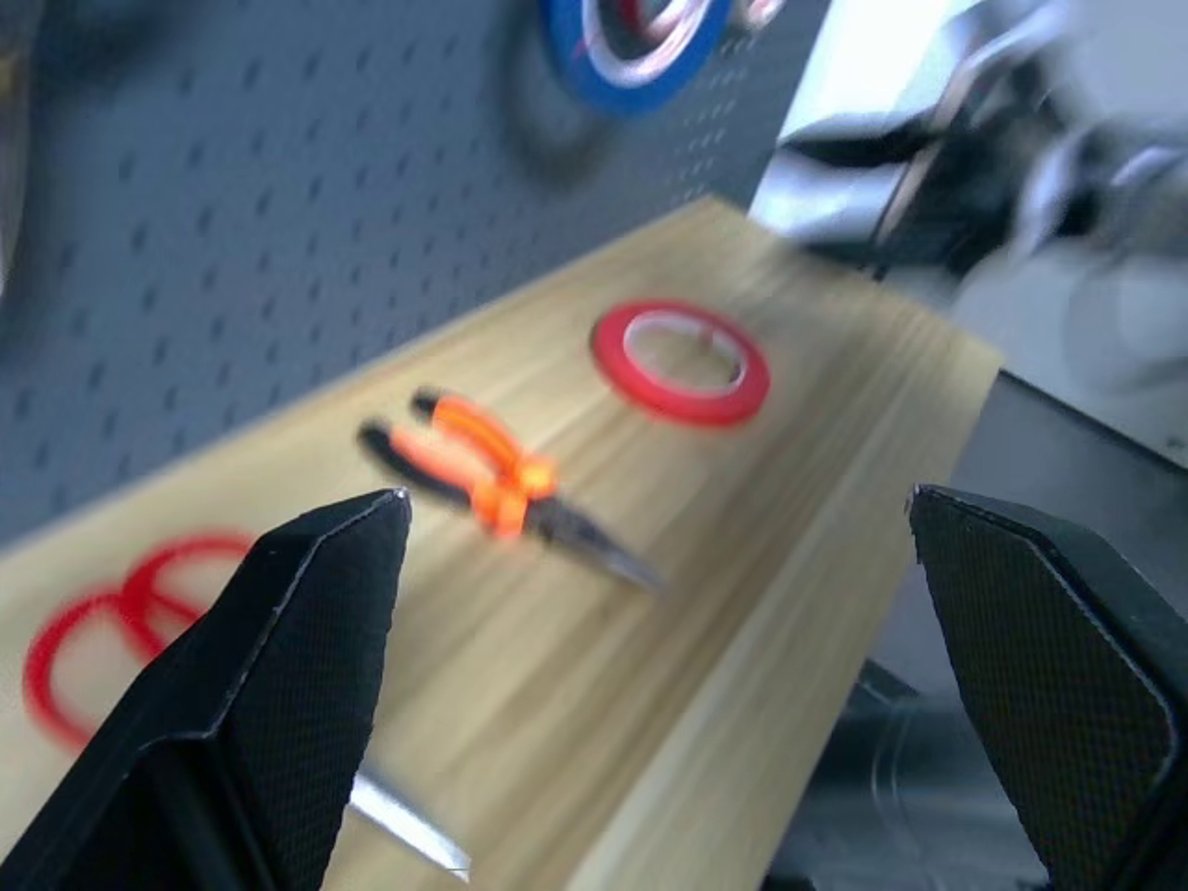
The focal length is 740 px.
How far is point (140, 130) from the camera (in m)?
0.226
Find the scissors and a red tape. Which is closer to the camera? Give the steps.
Scissors: pixel (509, 492), depth ≈ 34.6 cm
Red tape: pixel (715, 407), depth ≈ 43.7 cm
Comparison: 34.6 < 43.7
Answer: scissors
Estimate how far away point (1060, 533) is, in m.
0.077
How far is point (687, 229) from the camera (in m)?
0.611
